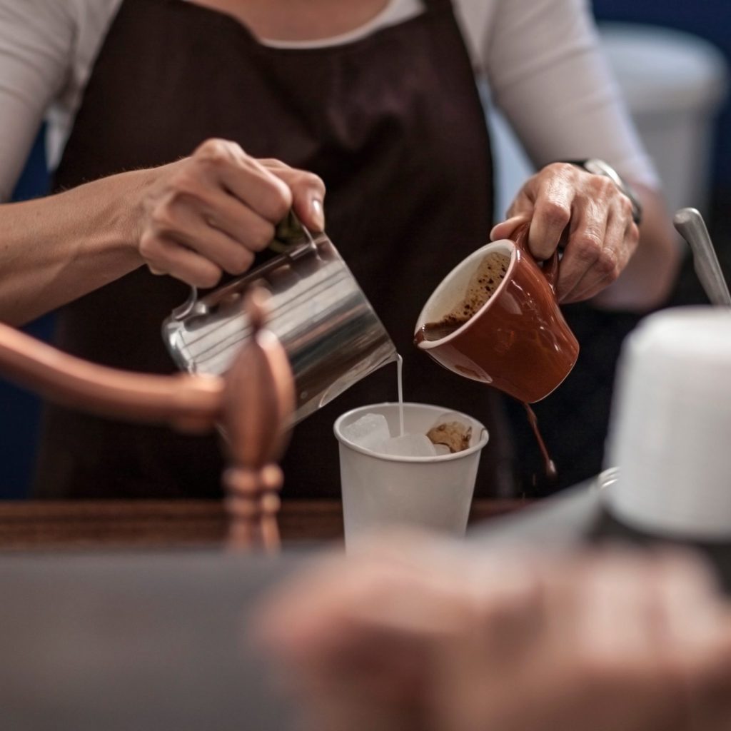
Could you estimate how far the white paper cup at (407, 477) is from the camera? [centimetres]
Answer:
79.4 cm
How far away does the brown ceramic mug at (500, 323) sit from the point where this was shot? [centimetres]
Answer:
85.2 cm
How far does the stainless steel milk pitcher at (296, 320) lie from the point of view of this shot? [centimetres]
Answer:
81.6 cm
